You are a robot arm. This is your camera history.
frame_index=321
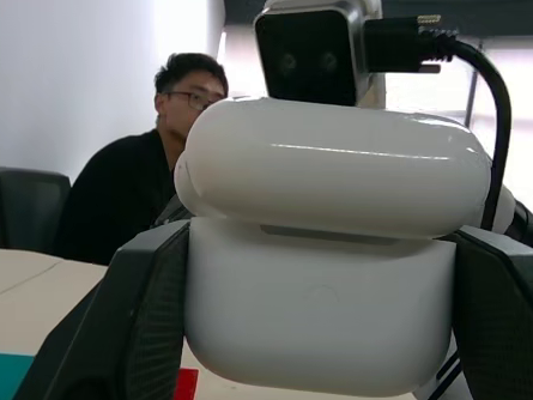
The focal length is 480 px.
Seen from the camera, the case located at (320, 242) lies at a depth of 8.7 cm.
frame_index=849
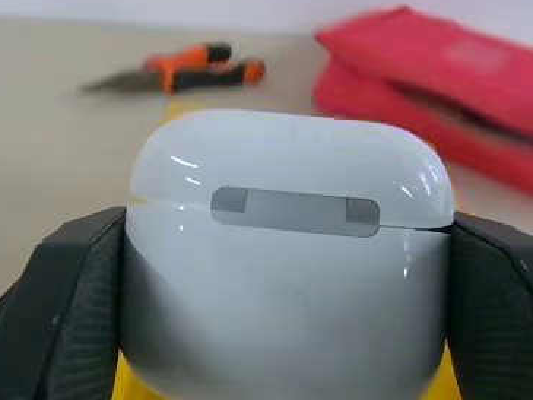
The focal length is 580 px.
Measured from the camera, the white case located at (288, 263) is 8.6 cm away.
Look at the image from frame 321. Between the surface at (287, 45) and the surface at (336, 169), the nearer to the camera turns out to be the surface at (336, 169).
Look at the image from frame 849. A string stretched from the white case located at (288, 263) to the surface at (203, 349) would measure 1.8 cm.
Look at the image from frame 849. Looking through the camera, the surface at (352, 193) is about 8.7 cm away.
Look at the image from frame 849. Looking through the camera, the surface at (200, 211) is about 8.6 cm away.
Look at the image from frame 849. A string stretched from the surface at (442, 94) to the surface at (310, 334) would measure 38.4 cm.
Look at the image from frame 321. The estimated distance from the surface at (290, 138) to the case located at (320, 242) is 2.0 cm.
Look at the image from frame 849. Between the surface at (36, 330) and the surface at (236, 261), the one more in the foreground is the surface at (36, 330).
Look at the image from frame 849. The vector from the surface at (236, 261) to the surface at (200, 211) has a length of 0.9 cm.
